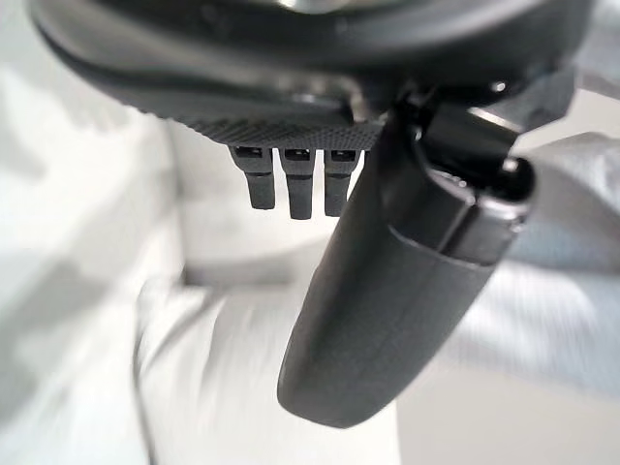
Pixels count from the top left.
Input: When you look at this photo, can you tell me which of the two, pixel (235,313) or pixel (242,158), is positioned farther away from the camera that took it?
Output: pixel (235,313)
Input: farther from camera: pixel (4,144) than pixel (47,129)? True or false?
Output: false
Input: So how far away from us is pixel (193,402) in this picture, in centimeters? Digits only.
Output: 31.4
Input: What is the true 3D distance from pixel (235,313) to pixel (47,129), in centimeters? Digits only.
Output: 24.5
